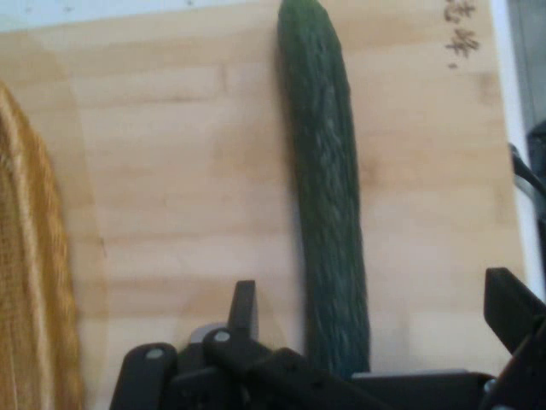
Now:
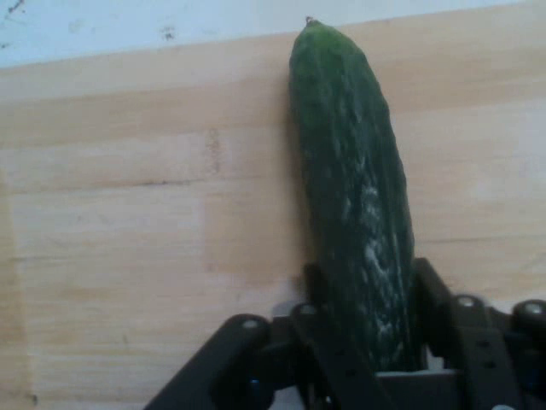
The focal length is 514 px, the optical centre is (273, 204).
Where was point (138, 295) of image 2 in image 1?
[172, 163]
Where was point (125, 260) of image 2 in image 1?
[163, 141]
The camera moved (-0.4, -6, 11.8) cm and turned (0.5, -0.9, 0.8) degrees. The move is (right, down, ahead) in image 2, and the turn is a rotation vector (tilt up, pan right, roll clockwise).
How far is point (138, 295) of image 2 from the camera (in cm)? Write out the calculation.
In image 1: (172, 163)
Lens distortion: small
With the camera's turn undone = (172, 163) rotated by (-0.5, 0.9, -0.8) degrees = (180, 169)
Disparity in y = 169 − 295 = -126 px
Pixels from centre = 169 − 204 = -35 px
Depth = (focal length × move down − pixels from centre × move ahead) / disparity = (514 × (-6) − (-35) × 11.8) / (-126) = (-3084 − (-413)) / (-126) = -2671 / (-126) = 21.2 cm
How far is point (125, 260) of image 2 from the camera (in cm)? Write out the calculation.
In image 1: (163, 141)
Lens distortion: small
With the camera's turn undone = (163, 141) rotated by (-0.5, 0.9, -0.8) degrees = (171, 147)
Disparity in y = 147 − 260 = -113 px
Pixels from centre = 147 − 204 = -57 px
Depth = (focal length × move down − pixels from centre × move ahead) / disparity = (514 × (-6) − (-57) × 11.8) / (-113) = (-3084 − (-672.6)) / (-113) = -2411.4 / (-113) = 21.3 cm
